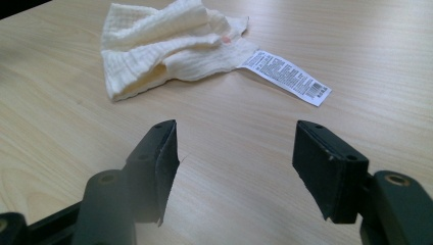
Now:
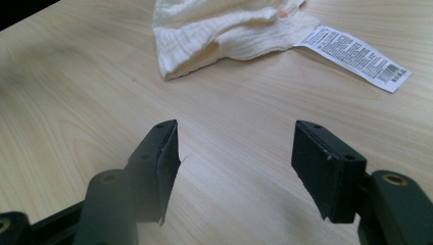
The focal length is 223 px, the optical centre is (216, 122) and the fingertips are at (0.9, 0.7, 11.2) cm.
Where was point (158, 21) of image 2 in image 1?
[106, 44]
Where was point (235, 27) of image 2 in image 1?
[181, 50]
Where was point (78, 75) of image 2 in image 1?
[14, 99]
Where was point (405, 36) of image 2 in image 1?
[325, 59]
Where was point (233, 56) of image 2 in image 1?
[180, 77]
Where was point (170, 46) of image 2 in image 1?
[117, 68]
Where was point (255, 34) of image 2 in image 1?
[201, 57]
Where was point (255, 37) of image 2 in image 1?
[201, 59]
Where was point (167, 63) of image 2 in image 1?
[115, 85]
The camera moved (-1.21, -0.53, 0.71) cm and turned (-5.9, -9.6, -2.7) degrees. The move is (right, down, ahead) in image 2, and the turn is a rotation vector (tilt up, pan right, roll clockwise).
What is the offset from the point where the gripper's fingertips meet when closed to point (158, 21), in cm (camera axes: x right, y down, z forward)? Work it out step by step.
Match in image 1: (106, 44)
Lens distortion: small
Corrected for the turn = (106, 44) rotated by (5.9, 9.6, 2.7) degrees = (150, 19)
Disparity in x = 150 − 158 = -8 px, too small to triangulate
Depth ≈ 24.9 cm
Right of the camera = (x − centre x) × depth / focal length = (158 − 216) × 24.9 / 223 = -6.5 cm
Down from the camera = (y − centre y) × depth / focal length = (21 − 122) × 24.9 / 223 = -11.3 cm
From the fingertips = (right, down, depth) − fingertips = (-6.5, -11.3, 24.9) − (0.9, 0.7, 11.2) = (-7.4, -12.0, 13.7) cm
Between the fingers? no
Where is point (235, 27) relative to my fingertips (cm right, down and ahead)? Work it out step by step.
Match in image 1: (181, 50)
Lens distortion: small
Corrected for the turn = (181, 50) rotated by (5.9, 9.6, 2.7) degrees = (222, 24)
Disparity in x = 222 − 235 = -13 px
Pixels from centre = 222 − 216 = 6 px
Depth = (focal length × move right − pixels from centre × move ahead) / disparity = (223 × (-1.21) − 6 × 0.71) / (-13) = (-269.83 − 4.26) / (-13) = -274.09 / (-13) = 21.1 cm
Right of the camera = (x − centre x) × depth / focal length = (235 − 216) × 21.1 / 223 = 1.8 cm
Down from the camera = (y − centre y) × depth / focal length = (27 − 122) × 21.1 / 223 = -9.0 cm
From the fingertips = (right, down, depth) − fingertips = (1.8, -9.0, 21.1) − (0.9, 0.7, 11.2) = (0.9, -9.7, 9.9) cm
Between the fingers? no
